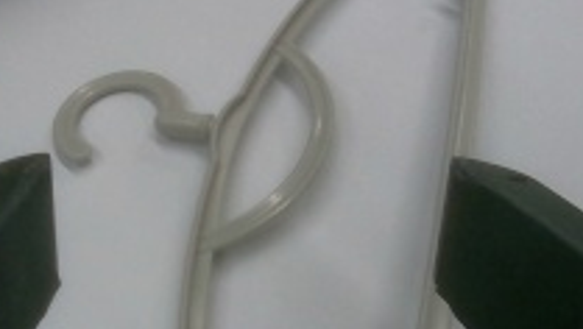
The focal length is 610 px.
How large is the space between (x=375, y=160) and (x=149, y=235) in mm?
103

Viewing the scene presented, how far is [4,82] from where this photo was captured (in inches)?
12.06

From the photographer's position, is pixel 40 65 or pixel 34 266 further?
pixel 40 65

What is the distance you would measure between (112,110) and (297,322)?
0.458 feet

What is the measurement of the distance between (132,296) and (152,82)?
11.6 centimetres

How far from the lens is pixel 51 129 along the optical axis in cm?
28.6

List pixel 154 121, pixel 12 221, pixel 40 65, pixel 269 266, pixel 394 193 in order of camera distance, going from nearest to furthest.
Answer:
1. pixel 12 221
2. pixel 269 266
3. pixel 394 193
4. pixel 154 121
5. pixel 40 65

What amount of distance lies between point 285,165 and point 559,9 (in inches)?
6.60

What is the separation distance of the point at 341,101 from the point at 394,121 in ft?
0.086

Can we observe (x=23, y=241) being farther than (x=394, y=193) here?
No

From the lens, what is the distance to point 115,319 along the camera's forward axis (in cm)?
22.8

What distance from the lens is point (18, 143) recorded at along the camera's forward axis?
0.921 ft

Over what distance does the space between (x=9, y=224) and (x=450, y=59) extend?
0.872 ft

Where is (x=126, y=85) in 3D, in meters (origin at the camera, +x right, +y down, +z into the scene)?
(-0.084, -0.041, 0.300)

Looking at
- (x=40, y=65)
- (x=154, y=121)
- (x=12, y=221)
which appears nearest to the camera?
(x=12, y=221)

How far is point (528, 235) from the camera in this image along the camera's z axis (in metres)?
0.086

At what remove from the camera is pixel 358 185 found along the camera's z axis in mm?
265

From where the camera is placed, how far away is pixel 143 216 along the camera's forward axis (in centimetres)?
25.6

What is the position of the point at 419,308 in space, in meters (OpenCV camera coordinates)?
(0.045, 0.052, 0.232)

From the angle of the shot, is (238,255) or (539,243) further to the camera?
(238,255)

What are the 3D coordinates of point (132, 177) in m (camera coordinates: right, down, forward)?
(-0.072, 0.006, 0.268)

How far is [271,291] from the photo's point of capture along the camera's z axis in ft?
0.772

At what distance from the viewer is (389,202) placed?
10.22 inches
